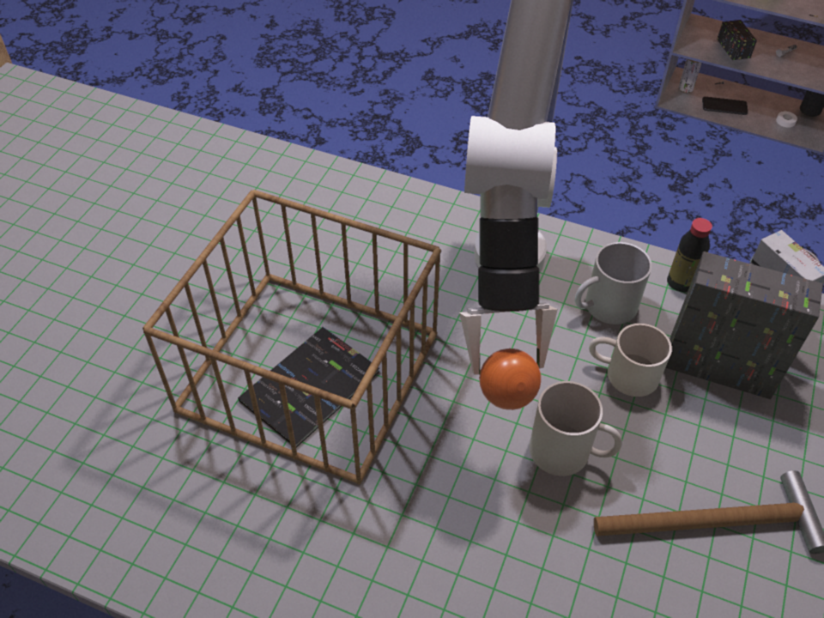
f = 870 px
Would you say the box at pixel (742, 324) sits under 9 ft away from the camera? (Y/N)
=> Y
In this picture, how far from the camera is the book at pixel (315, 369)? Use a full sentence.
=> The distance from the camera to the book at pixel (315, 369) is 4.4 ft.
What's the depth of the hammer at pixel (728, 517) in this frame? Use a full sentence.
=> The distance between the lens and the hammer at pixel (728, 517) is 3.8 ft.
Estimate the true distance between the book at pixel (315, 369) and the mug at pixel (612, 293). Use a full sentence.
=> The book at pixel (315, 369) and the mug at pixel (612, 293) are 1.6 ft apart.
Along the viewing direction, how far away is pixel (24, 207)? Use a full sentence.
=> From where the picture was taken, pixel (24, 207) is about 5.1 ft away.
Estimate how far from the lens pixel (672, 269) is. Use a full sentence.
=> From the lens, pixel (672, 269) is about 4.7 ft away.
Kindly provide the distance between the box at pixel (742, 324) and the hammer at pixel (728, 517). Use a full sentence.
=> The actual distance between the box at pixel (742, 324) and the hammer at pixel (728, 517) is close to 0.9 ft.
Need the farther of the mug at pixel (612, 293) and pixel (325, 182) from the camera. Use a full sentence.
=> Out of the mug at pixel (612, 293) and pixel (325, 182), the one further from the camera is pixel (325, 182).
